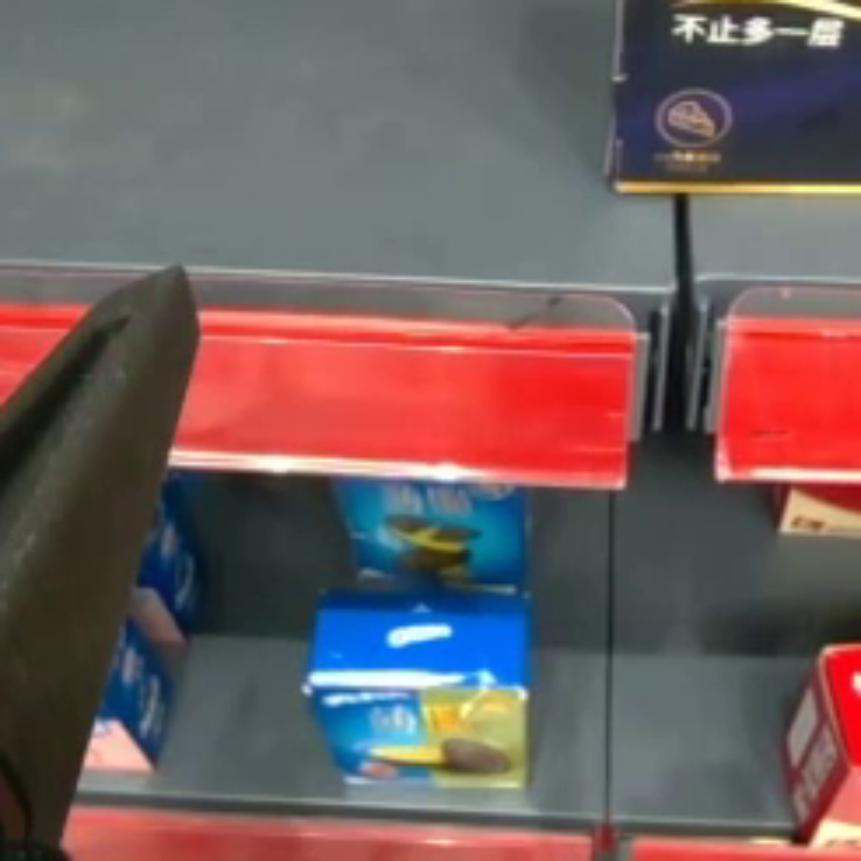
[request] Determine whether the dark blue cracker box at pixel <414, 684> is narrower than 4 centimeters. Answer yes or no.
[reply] No.
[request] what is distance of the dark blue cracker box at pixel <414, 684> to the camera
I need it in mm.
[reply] Around 491 millimeters.
